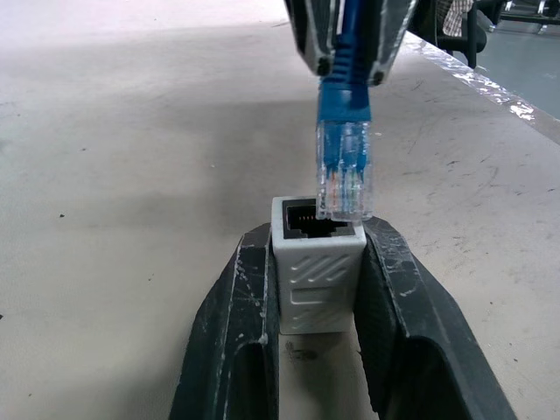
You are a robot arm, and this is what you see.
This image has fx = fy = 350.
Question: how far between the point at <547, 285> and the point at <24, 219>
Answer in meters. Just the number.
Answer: 0.176

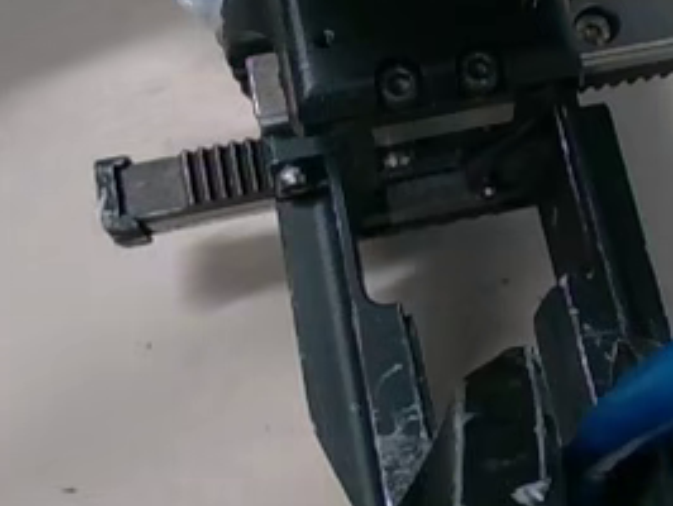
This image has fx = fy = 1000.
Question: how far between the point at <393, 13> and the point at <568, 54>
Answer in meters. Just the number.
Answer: 0.022

